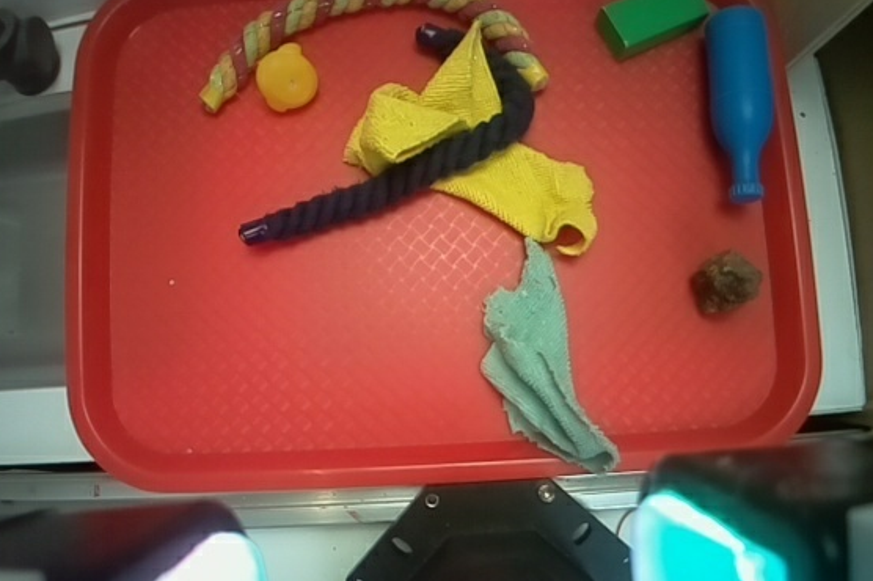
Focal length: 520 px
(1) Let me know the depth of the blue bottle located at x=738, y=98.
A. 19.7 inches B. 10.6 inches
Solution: B.
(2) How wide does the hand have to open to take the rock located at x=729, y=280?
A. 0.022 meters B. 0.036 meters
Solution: B.
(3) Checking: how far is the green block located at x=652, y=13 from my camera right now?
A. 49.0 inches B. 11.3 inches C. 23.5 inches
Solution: B.
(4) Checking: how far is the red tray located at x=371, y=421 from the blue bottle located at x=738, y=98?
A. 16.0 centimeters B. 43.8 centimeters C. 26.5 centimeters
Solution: C.
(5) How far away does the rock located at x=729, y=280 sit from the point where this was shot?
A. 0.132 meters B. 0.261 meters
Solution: B.
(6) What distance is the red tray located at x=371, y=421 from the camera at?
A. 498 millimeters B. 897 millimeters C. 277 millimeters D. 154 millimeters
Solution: C.
